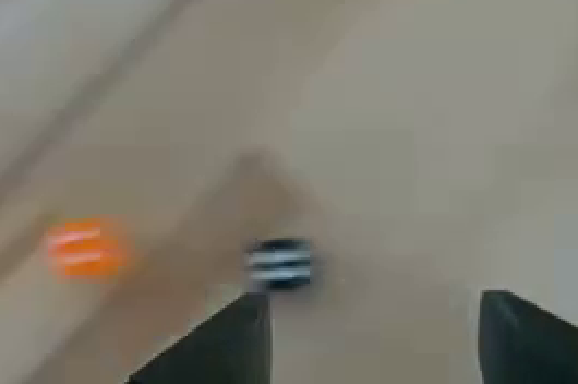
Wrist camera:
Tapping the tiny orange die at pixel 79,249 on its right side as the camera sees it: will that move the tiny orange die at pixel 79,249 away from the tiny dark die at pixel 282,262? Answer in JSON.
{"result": "yes"}

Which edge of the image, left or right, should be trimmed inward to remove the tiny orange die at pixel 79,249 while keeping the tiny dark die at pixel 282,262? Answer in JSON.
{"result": "left"}

